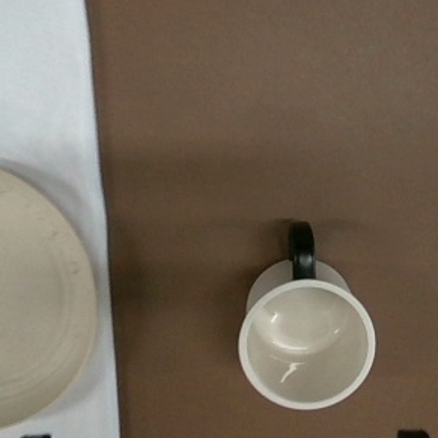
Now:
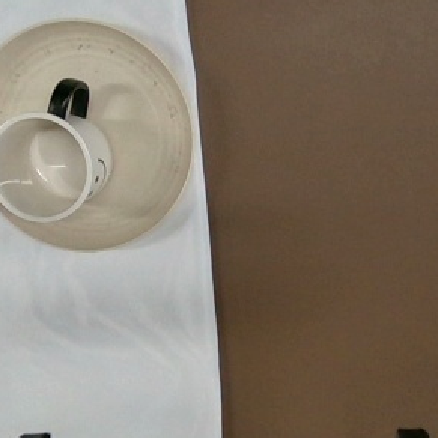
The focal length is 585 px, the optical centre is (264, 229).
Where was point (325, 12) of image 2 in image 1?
[267, 156]
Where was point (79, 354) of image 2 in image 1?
out of view
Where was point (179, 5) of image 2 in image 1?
[87, 140]
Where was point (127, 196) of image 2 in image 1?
[16, 364]
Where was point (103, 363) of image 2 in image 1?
out of view
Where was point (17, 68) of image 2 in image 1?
out of view
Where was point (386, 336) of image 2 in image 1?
out of view
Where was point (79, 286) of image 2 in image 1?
out of view
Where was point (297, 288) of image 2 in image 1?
out of view
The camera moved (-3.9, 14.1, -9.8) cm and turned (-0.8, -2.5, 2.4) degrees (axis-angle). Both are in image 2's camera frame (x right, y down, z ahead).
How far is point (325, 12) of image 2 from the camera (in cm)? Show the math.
Match in image 1: (267, 156)
Lens distortion: small
Without the rotation = (267, 156) rotated by (0.8, 2.5, -2.4) degrees = (289, 147)
Shift in y = 147 - 12 = 135 px
Pixels from centre = 147 - 229 = -82 px
Depth = (focal length · move down - pixels from centre · move ahead) / shift = (585 · 14.1 - (-82) · (-9.8)) / 135 = (8248.5 - 803.6) / 135 = 7444.9 / 135 = 55.1 cm
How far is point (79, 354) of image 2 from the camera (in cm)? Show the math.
Match in image 1: out of view, so can't triangulate
Depth ≈ 60.3 cm
